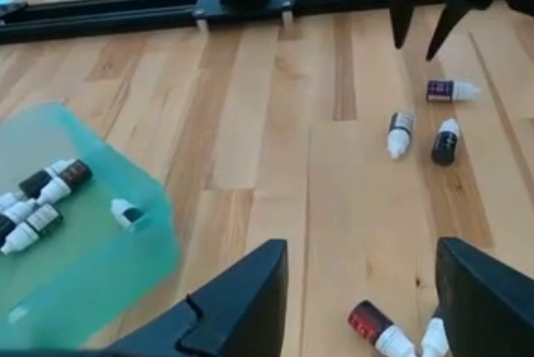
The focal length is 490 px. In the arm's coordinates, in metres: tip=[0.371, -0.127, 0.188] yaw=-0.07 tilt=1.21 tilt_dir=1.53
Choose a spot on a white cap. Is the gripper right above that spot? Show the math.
White cap: at (435, 354)
Going straight down, the gripper lands: below the image
Gap right in the image ≈ 0.042 m
Gap up in the image ≈ 0.074 m
Image right, in the arm's axes = (cos(yaw), sin(yaw)) = (cos(-0.07), sin(-0.07)) = (0.998, -0.070)
Image up, in the arm's axes = (-sin(yaw), cos(yaw)) = (0.070, 0.998)
Move = gap right * image right + gap up * image up = 0.042 * (0.998, -0.070) + 0.074 * (0.070, 0.998) = (0.047, 0.071) m
New position = tip + move = (0.371, -0.127) + (0.047, 0.071) = (0.418, -0.056) m
Distance to move = sqrt(0.047^2 + 0.071^2) = 0.085 m
Lined up (within 0.02 m)? 0.085 >= 0.02, so no
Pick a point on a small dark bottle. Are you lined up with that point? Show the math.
Small dark bottle: at (446, 140)
Going straight down, the gripper lands: below the image
Gap right in the image ≈ 0.081 m
Gap up in the image ≈ 0.251 m
Image right, in the arm's axes = (cos(yaw), sin(yaw)) = (cos(-0.07), sin(-0.07)) = (0.998, -0.070)
Image up, in the arm's axes = (-sin(yaw), cos(yaw)) = (0.070, 0.998)
Move = gap right * image right + gap up * image up = 0.081 * (0.998, -0.070) + 0.251 * (0.070, 0.998) = (0.098, 0.245) m
New position = tip + move = (0.371, -0.127) + (0.098, 0.245) = (0.469, 0.118) m
Distance to move = sqrt(0.098^2 + 0.245^2) = 0.264 m
Lined up (within 0.02 m)? 0.264 >= 0.02, so no
